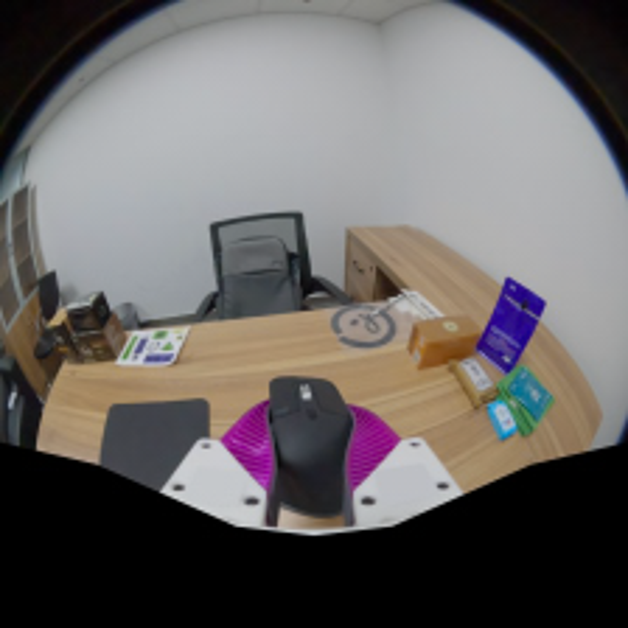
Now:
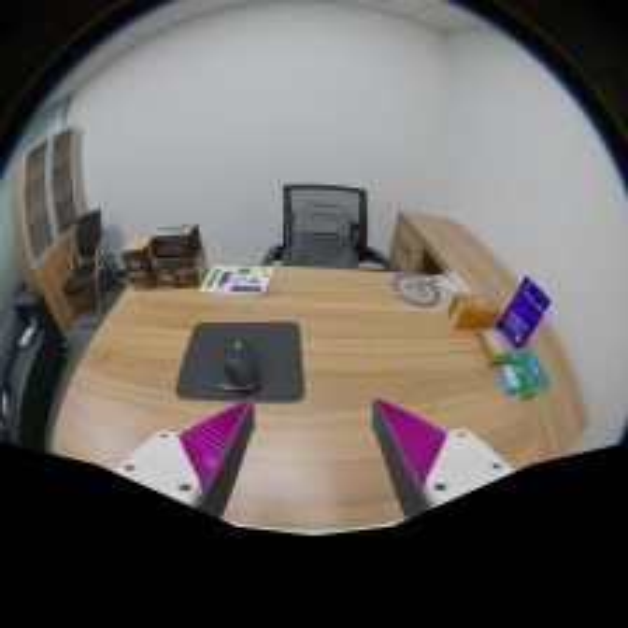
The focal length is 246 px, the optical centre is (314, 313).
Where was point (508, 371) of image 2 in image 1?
[500, 410]
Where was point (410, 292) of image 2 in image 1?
[356, 331]
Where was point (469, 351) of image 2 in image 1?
[442, 397]
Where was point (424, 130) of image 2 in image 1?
[364, 134]
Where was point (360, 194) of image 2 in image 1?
[295, 218]
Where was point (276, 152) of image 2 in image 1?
[209, 188]
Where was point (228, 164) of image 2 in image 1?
[164, 208]
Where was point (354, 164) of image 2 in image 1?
[293, 186]
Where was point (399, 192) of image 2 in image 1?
[346, 208]
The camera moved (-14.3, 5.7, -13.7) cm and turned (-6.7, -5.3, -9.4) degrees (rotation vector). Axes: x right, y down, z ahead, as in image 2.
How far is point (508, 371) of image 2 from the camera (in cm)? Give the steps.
Same point in image 1: (500, 410)
Lens distortion: too large to triangulate
Depth ≈ 46.1 cm
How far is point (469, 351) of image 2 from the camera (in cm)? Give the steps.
Same point in image 1: (442, 397)
Lens distortion: too large to triangulate
Depth ≈ 53.9 cm
